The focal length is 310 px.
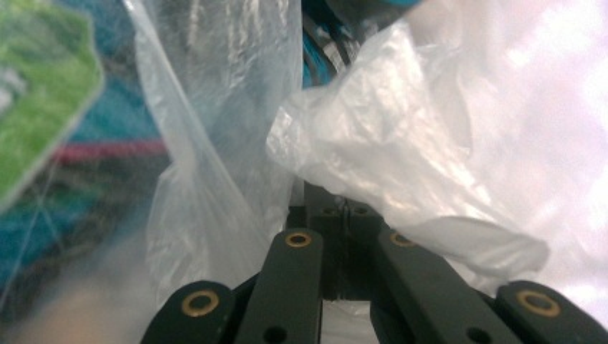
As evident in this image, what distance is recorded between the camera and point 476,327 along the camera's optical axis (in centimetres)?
4.6

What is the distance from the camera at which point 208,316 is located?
5.2cm

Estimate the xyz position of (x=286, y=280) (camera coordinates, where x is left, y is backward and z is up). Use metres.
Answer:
(0.003, -0.058, -0.020)

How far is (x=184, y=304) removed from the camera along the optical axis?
2.13 inches

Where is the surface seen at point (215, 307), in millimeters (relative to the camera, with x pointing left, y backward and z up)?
(15, -54, -23)

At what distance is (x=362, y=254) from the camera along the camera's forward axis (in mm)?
77

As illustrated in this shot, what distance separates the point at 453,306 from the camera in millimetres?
50

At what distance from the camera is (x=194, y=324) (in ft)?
0.16

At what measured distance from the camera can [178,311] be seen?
5.2 cm

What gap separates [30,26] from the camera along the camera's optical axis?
12.9 centimetres

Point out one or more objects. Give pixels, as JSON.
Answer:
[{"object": "clear bag", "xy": [387, 135]}]
